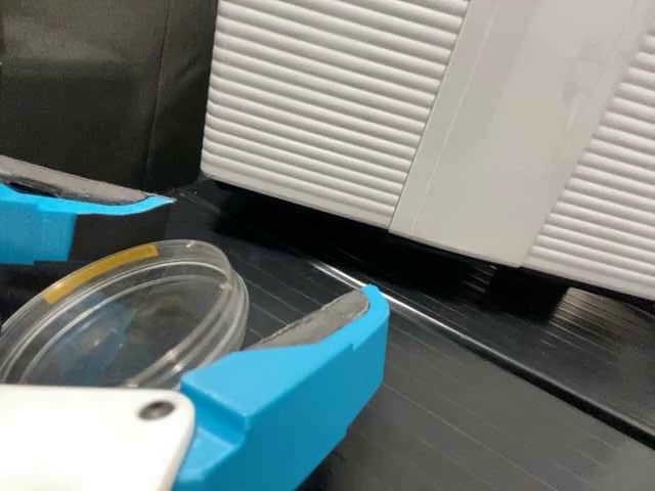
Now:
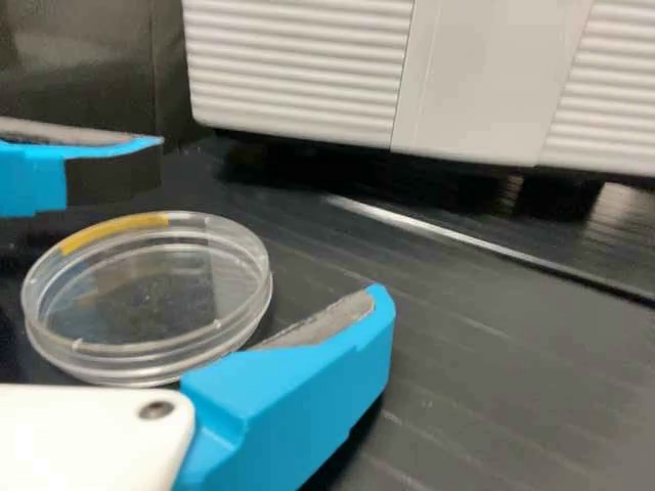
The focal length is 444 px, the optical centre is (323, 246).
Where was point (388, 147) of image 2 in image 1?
[386, 228]
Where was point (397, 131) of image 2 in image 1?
[398, 214]
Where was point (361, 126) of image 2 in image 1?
[364, 203]
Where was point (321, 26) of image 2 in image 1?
[343, 107]
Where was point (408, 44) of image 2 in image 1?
[422, 139]
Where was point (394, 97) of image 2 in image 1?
[401, 182]
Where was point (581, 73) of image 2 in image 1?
[576, 193]
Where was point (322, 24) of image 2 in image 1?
[344, 106]
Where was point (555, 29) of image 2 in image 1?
[558, 151]
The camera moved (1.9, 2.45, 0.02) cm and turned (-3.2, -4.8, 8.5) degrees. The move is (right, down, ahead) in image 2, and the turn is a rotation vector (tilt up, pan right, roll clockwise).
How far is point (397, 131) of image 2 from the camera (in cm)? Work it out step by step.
Same point in image 1: (398, 214)
Lens distortion: small
With the camera's turn undone = (398, 214) rotated by (3.2, 4.8, -8.5) degrees = (430, 174)
Parallax in y = 174 − 131 = 43 px
Pixels from centre = 174 − 246 = -72 px
Depth = (focal length × move down − pixels from centre × move ahead) / parallax = (444 × 2.45 − (-72) × 0.02) / 43 = (1087.8 − (-1.44)) / 43 = 1089.24 / 43 = 25.3 cm
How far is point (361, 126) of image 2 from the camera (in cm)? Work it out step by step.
Same point in image 1: (364, 203)
Lens distortion: small
With the camera's turn undone = (364, 203) rotated by (3.2, 4.8, -8.5) degrees = (393, 169)
Parallax in y = 169 − 126 = 43 px
Pixels from centre = 169 − 246 = -77 px
Depth = (focal length × move down − pixels from centre × move ahead) / parallax = (444 × 2.45 − (-77) × 0.02) / 43 = (1087.8 − (-1.54)) / 43 = 1089.34 / 43 = 25.3 cm
